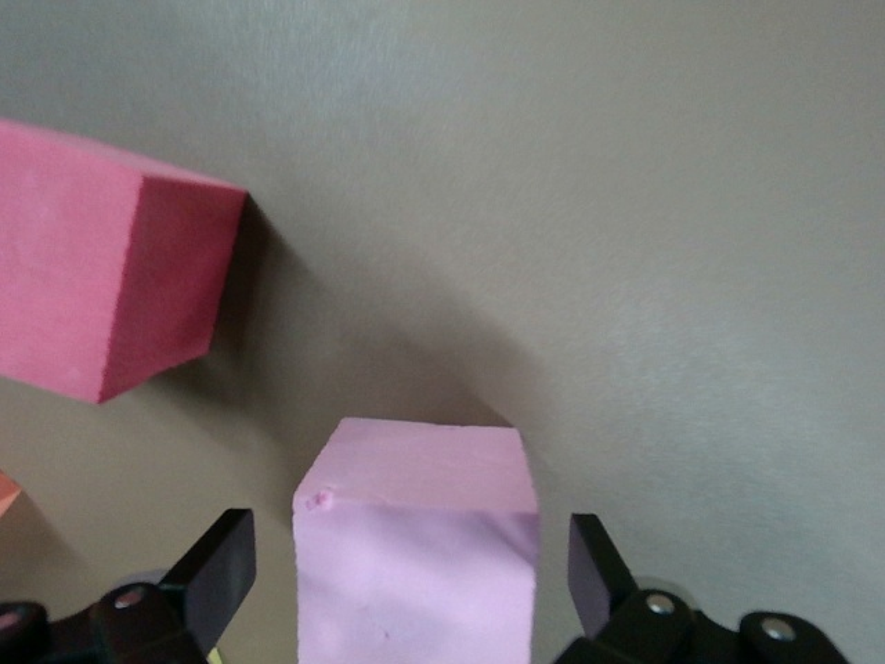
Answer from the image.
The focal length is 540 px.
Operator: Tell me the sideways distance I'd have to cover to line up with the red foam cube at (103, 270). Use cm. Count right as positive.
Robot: -7.2
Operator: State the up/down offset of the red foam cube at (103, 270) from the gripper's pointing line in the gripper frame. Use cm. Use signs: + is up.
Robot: 8.1
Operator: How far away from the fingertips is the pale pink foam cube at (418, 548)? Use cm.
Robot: 4.3
